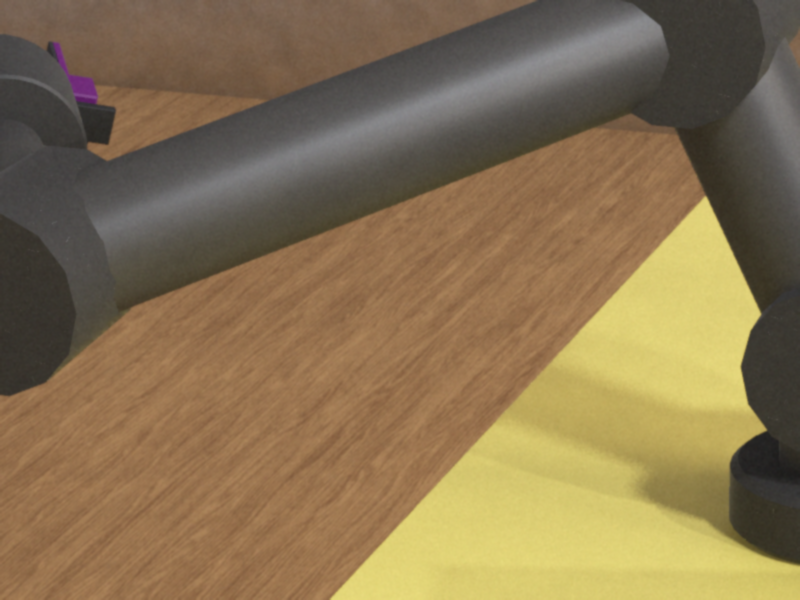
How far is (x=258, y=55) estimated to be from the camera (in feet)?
17.34

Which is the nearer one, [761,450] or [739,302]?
[761,450]

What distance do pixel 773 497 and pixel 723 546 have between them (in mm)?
42

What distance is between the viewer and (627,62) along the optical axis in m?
1.53

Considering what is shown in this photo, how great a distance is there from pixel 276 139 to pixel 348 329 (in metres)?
2.84

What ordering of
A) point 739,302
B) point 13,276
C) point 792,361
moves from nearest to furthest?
point 13,276, point 792,361, point 739,302

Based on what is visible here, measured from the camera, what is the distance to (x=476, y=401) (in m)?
4.07

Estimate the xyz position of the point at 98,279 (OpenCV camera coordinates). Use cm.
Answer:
(-13.2, -0.9, 143.9)

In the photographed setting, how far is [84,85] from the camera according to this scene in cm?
165.8

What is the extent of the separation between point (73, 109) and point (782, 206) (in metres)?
0.34

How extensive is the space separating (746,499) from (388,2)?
362.4 cm

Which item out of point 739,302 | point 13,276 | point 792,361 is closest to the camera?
point 13,276

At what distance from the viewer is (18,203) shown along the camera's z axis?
142.6cm

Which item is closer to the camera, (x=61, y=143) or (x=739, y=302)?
(x=61, y=143)

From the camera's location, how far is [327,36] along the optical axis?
206.05 inches

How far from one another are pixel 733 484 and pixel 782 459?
2.7cm

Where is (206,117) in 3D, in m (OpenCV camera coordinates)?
(-0.308, -0.291, 5.221)

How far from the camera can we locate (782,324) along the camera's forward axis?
1560mm

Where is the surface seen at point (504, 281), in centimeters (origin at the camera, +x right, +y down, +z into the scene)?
(14.3, -2.5, 447.7)

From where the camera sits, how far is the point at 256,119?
1.48 meters

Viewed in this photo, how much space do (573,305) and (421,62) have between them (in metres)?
2.89

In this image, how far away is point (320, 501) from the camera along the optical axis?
3.79 metres
